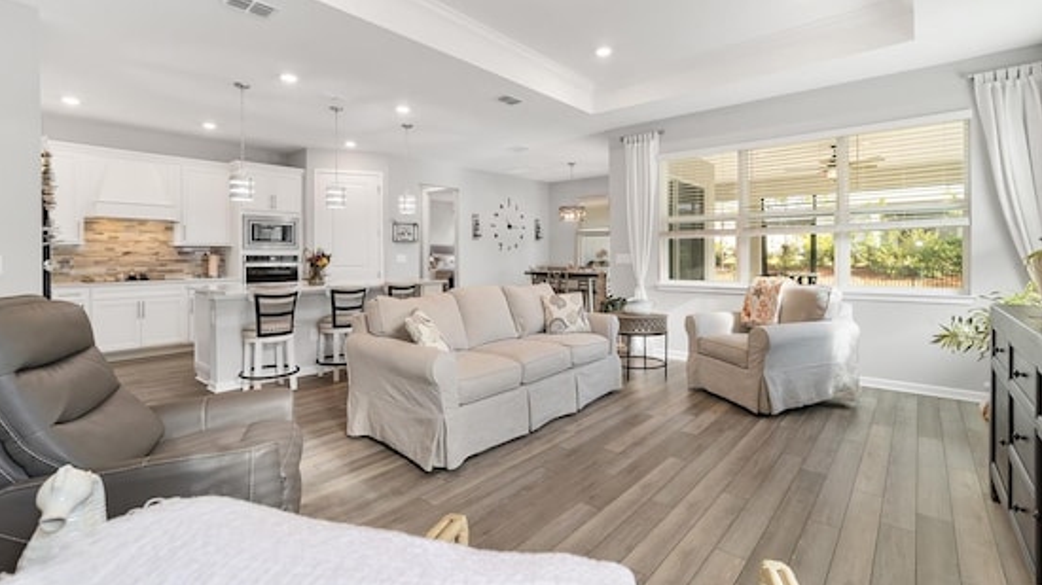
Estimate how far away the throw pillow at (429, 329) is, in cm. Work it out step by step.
Endpoints: (416, 309), (445, 352)
Physical span ≈ 33.0 cm
Apparent span = √((445 − 416)² + (352 − 309)²) = 52 px
Focal length ≈ 480 px
Depth = focal length × physical span / apparent span = 480 × 33.0 / 52 = 304.6 cm
